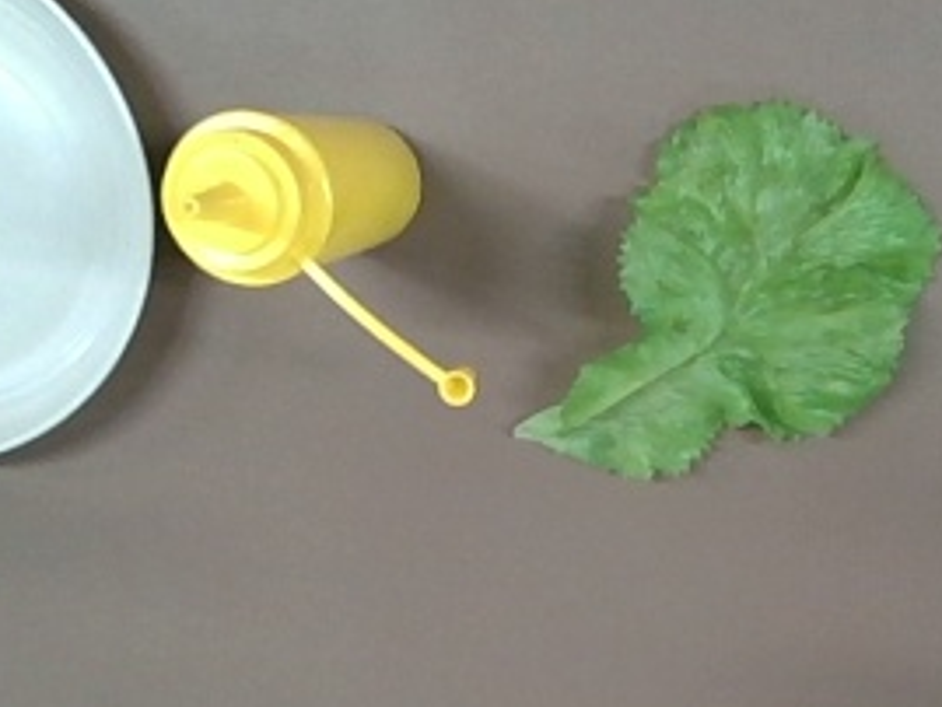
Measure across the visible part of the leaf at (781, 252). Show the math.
Physical span: about 14.2 cm
Opposite edges: (669, 472), (843, 133)
Apparent span = sqrt((843 - 669)^2 + (472 - 133)^2) = 381 px
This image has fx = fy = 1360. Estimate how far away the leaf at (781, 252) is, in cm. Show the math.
Depth = focal length * physical span / apparent span = 1360 * 14.2 / 381 = 50.7 cm
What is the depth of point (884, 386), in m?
0.52
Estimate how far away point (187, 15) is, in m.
0.49
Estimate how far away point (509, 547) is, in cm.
54.5
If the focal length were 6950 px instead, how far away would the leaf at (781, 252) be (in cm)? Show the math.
Depth = focal length * physical span / apparent span = 6950 * 14.2 / 381 = 259.0 cm
